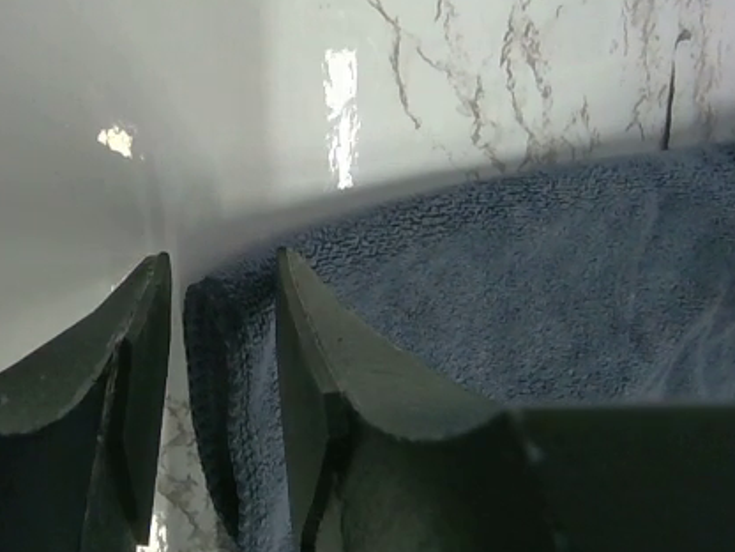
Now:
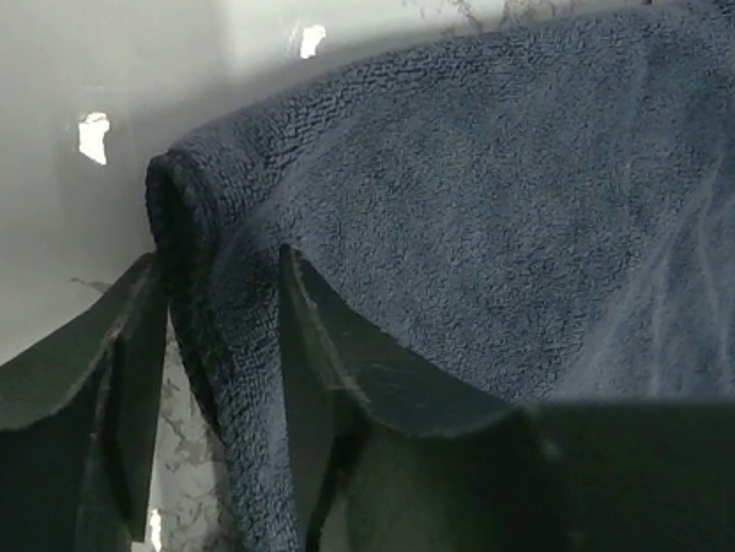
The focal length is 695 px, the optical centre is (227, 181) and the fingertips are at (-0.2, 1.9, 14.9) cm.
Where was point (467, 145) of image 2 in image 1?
[481, 277]
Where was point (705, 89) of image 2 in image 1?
[713, 234]
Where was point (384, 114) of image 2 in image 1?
[407, 253]
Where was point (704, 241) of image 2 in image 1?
[702, 362]
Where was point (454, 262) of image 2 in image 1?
[459, 379]
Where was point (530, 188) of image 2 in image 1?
[537, 313]
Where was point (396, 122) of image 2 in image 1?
[418, 260]
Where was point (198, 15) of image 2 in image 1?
[250, 152]
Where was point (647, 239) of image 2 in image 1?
[644, 366]
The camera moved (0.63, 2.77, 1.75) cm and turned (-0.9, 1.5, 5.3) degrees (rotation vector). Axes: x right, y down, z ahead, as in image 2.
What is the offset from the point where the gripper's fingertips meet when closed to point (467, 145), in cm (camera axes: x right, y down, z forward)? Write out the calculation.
Same point in image 1: (481, 277)
Lens distortion: small
With the camera's turn undone = (481, 277) rotated by (0.9, -1.5, -5.3) degrees = (467, 242)
Disparity in y = 242 − 145 = 97 px
Pixels from centre = 242 − 181 = 61 px
Depth = (focal length × move down − pixels from centre × move ahead) / disparity = (695 × 2.77 − 61 × 1.75) / 97 = (1925.15 − 106.75) / 97 = 1818.4 / 97 = 18.7 cm
Right of the camera = (x − centre x) × depth / focal length = (467 − 227) × 18.7 / 695 = 6.5 cm
Down from the camera = (y − centre y) × depth / focal length = (145 − 181) × 18.7 / 695 = -1.0 cm
From the fingertips = (right, down, depth) − fingertips = (6.5, -1.0, 18.7) − (-0.2, 1.9, 14.9) = (6.7, -2.9, 3.8) cm
Would closing now pinch that exact spot? no
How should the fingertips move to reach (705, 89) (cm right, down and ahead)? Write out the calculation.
Same point in image 1: (713, 234)
Lens distortion: small
With the camera's turn undone = (713, 234) rotated by (0.9, -1.5, -5.3) degrees = (688, 179)
Disparity in y = 179 − 89 = 90 px
Pixels from centre = 179 − 181 = -2 px
Depth = (focal length × move down − pixels from centre × move ahead) / disparity = (695 × 2.77 − (-2) × 1.75) / 90 = (1925.15 − (-3.5)) / 90 = 1928.65 / 90 = 21.4 cm
Right of the camera ≈ 14.9 cm
Down from the camera ≈ -2.9 cm
From the fingertips = (right, down, depth) − fingertips = (14.9, -2.9, 21.4) − (-0.2, 1.9, 14.9) = (15.1, -4.8, 6.5) cm
Would closing now pinch that exact spot? no
